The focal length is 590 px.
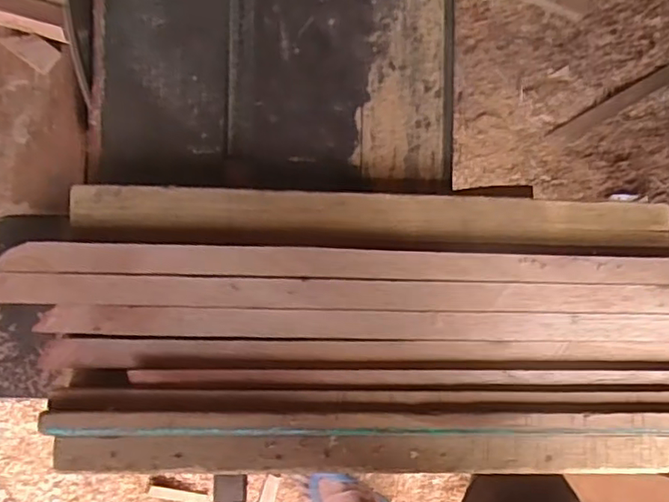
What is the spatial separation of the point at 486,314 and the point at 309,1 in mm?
341

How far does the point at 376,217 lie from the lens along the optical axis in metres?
0.534

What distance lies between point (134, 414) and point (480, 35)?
1.117 meters

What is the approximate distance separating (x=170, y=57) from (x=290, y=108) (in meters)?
0.120

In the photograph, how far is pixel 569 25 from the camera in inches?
51.97

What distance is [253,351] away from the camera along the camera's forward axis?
0.505m

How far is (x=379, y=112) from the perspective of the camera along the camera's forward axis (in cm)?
57.5

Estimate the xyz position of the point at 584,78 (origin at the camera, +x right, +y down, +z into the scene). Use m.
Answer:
(0.562, -0.388, 1.320)

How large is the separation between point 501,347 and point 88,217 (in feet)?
1.237

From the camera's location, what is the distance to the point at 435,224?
1.757 feet

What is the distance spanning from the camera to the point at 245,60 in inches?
23.20

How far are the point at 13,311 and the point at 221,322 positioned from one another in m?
0.197

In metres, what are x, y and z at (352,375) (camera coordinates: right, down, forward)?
(0.016, 0.105, 0.490)

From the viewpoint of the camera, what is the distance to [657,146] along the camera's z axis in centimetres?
129.9

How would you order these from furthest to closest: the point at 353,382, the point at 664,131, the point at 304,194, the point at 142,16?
the point at 664,131 > the point at 142,16 > the point at 304,194 > the point at 353,382

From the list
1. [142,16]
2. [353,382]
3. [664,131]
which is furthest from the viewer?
[664,131]

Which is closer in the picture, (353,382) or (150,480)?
(353,382)

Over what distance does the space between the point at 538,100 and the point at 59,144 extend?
103.9 cm

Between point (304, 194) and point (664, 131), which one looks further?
point (664, 131)

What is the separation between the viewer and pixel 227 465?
1.590 ft

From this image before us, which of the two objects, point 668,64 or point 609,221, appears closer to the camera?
point 609,221

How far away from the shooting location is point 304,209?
0.532 metres

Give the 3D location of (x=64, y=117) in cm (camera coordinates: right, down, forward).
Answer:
(-24.6, -12.1, 58.1)
